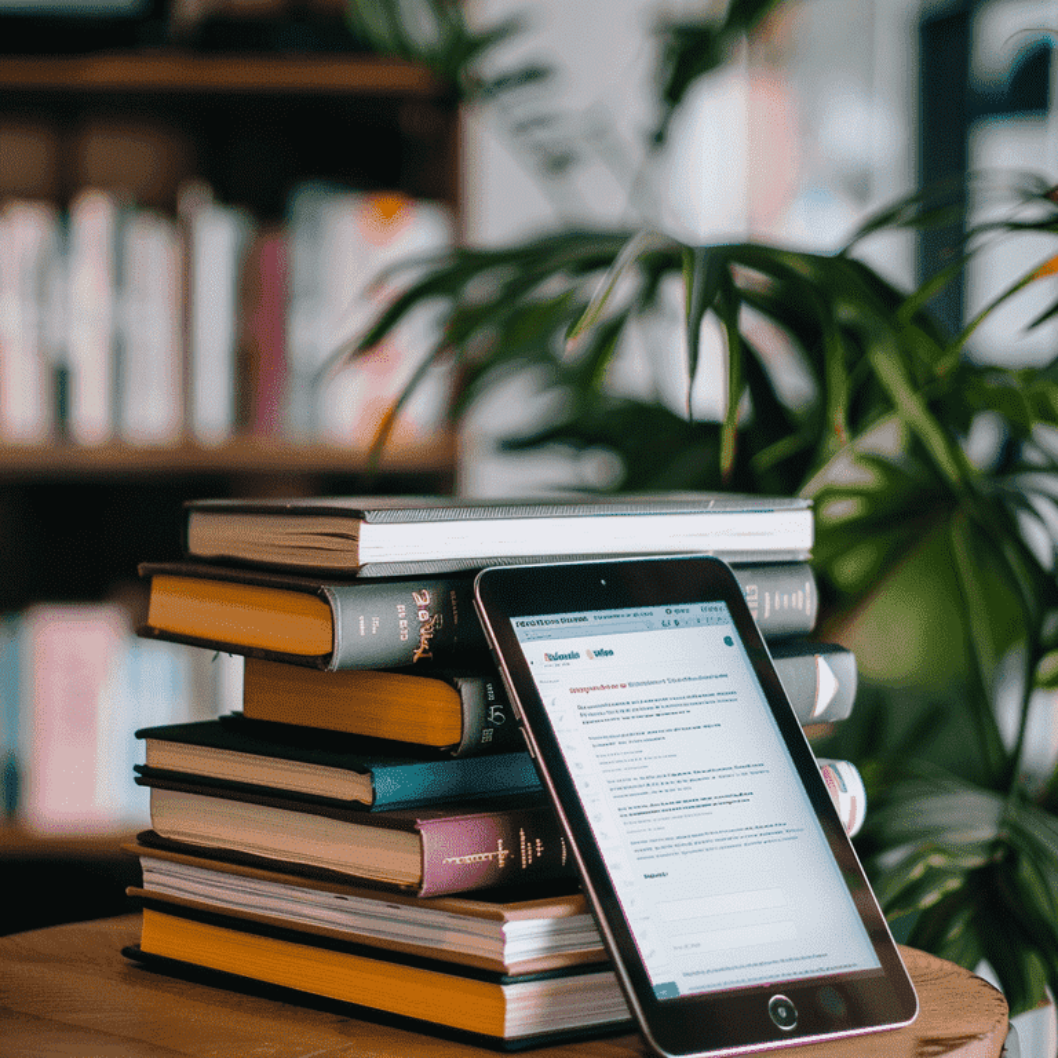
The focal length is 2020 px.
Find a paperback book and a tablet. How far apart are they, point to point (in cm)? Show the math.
Paperback book: at (493, 532), depth ≈ 80.0 cm
Tablet: at (690, 805), depth ≈ 77.0 cm
Difference in the image plane ≈ 12.9 cm
Depth difference = 80.0 - 77.0 = 3.0 cm
Total distance = √(difference in the image plane² + depth difference²) = √(12.9² + 3.0²) = 13.2 cm
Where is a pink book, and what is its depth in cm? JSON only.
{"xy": [72, 714], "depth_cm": 164.4}
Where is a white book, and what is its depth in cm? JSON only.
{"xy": [214, 309], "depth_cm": 163.2}
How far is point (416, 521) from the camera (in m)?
0.78
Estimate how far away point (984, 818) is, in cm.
95.5
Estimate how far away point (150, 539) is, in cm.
191.0
